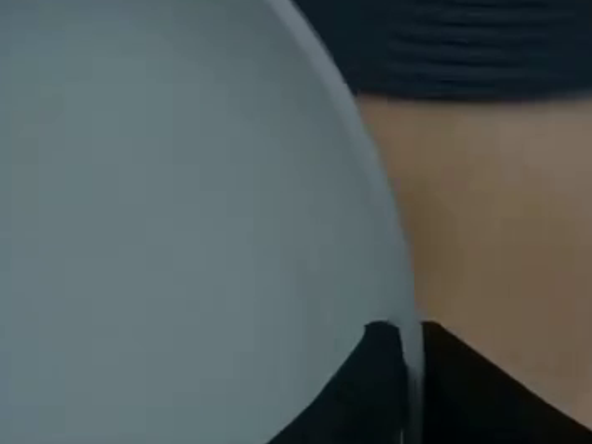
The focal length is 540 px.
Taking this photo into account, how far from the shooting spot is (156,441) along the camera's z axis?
14.9 cm

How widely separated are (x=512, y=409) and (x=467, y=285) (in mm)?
93

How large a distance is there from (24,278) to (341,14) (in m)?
0.114

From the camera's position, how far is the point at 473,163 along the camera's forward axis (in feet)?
0.493

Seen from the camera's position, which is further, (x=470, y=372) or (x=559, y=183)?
(x=559, y=183)

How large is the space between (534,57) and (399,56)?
0.037m

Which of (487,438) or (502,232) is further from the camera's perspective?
(502,232)

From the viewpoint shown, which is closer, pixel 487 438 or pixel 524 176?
pixel 487 438

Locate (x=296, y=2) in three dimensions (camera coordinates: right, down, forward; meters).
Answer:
(0.001, -0.059, 0.152)

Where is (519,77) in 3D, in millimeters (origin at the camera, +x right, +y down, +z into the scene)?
(61, -40, 145)

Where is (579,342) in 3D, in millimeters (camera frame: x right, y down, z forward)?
(84, 36, 151)

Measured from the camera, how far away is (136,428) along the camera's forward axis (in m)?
0.151

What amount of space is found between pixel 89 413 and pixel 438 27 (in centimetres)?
14.2

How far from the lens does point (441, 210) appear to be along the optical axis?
15.3cm

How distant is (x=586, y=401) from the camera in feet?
0.498

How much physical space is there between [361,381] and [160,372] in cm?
9.0

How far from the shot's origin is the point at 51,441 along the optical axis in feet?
0.508

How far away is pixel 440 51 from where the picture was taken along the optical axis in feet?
0.482

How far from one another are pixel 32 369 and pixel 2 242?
0.036m

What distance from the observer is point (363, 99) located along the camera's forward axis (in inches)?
6.04

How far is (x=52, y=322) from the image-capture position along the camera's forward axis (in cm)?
15.8
